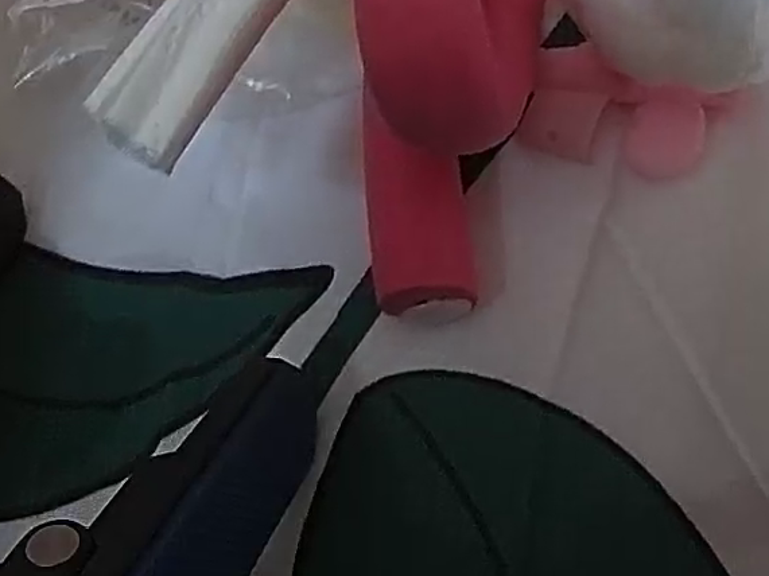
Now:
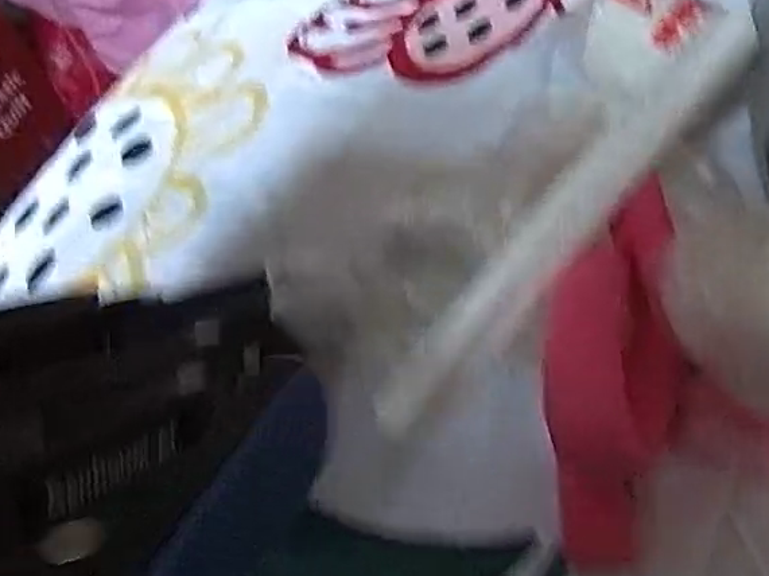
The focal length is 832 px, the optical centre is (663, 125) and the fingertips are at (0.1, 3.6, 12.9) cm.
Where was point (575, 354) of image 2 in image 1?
out of view
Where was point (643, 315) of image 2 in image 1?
out of view
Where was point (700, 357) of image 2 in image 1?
out of view
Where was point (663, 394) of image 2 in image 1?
[519, 43]
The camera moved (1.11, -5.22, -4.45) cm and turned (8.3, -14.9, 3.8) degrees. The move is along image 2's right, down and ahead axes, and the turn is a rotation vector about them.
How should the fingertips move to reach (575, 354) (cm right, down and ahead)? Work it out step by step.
Same point in image 1: out of view, so can't triangulate
Depth by eye ≈ 16.0 cm
Right of the camera = (x - centre x) · depth / focal length = (575 - 663) · 16.0 / 832 = -1.7 cm
Down from the camera = (y - centre y) · depth / focal length = (354 - 125) · 16.0 / 832 = 4.4 cm
From the fingertips = (right, down, depth) - fingertips = (-1.7, 4.4, 16.0) - (0.1, 3.6, 12.9) = (-1.8, 0.8, 3.1) cm
Between the fingers? no
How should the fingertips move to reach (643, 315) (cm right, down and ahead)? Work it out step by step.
Same point in image 1: out of view, so can't triangulate
Depth by eye ≈ 17.8 cm
Right of the camera = (x - centre x) · depth / focal length = (643 - 663) · 17.8 / 832 = -0.4 cm
Down from the camera = (y - centre y) · depth / focal length = (315 - 125) · 17.8 / 832 = 4.1 cm
From the fingertips = (right, down, depth) - fingertips = (-0.4, 4.1, 17.8) - (0.1, 3.6, 12.9) = (-0.5, 0.5, 4.9) cm
Between the fingers? no
